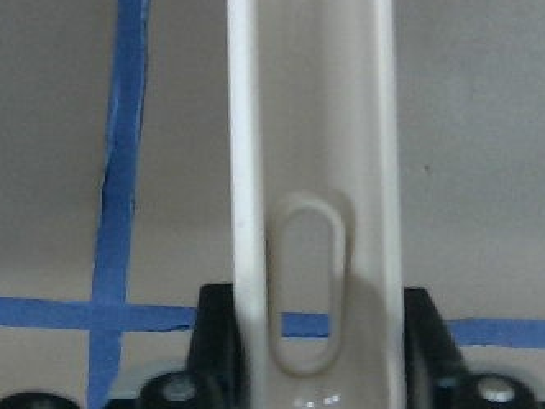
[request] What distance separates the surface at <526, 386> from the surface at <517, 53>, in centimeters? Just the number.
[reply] 14.7
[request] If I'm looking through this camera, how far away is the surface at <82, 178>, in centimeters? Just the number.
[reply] 22.0
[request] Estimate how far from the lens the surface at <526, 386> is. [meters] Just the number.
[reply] 0.112
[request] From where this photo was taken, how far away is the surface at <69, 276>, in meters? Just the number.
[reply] 0.225
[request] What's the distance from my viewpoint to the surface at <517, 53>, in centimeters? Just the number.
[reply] 23.3
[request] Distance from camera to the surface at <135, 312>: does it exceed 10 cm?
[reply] Yes.
